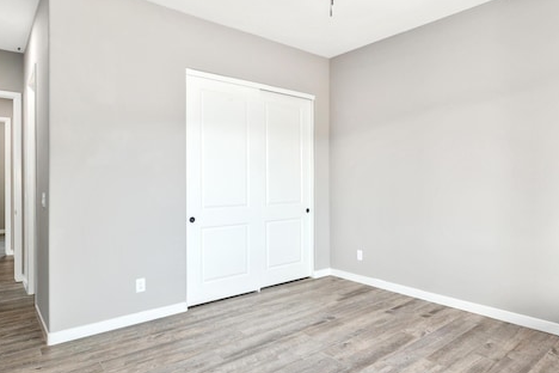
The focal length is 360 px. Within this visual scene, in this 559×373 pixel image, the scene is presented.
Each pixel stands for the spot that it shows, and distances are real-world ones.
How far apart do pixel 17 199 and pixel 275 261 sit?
3278 mm

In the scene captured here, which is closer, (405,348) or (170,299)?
(405,348)

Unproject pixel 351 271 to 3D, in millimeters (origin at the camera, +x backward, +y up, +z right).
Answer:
(-4472, -1086, 929)

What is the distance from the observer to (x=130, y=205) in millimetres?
3271

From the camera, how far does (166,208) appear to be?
347 centimetres

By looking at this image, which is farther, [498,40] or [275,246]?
[275,246]

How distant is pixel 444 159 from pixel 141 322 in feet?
10.5

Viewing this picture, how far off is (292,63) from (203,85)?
4.02 ft

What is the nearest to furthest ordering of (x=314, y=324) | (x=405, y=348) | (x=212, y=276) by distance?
(x=405, y=348) < (x=314, y=324) < (x=212, y=276)

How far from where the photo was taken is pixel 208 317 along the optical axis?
3.40 metres

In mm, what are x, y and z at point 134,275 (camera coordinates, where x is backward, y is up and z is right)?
(-3298, -779, -1251)

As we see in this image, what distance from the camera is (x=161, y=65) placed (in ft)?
11.3

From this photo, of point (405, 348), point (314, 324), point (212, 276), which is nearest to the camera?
point (405, 348)

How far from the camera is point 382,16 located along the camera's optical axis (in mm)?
3444

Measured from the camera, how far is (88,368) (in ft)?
8.36

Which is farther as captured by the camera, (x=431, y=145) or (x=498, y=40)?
(x=431, y=145)

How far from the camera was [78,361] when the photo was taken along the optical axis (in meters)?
2.66

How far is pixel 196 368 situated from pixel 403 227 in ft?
8.15

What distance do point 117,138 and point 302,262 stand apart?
2.54 meters

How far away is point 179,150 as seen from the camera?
11.6 feet

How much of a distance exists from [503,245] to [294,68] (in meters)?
3.02

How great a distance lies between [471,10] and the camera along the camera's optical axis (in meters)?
3.18

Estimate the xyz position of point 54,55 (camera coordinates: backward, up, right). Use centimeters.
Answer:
(-297, 101, -172)
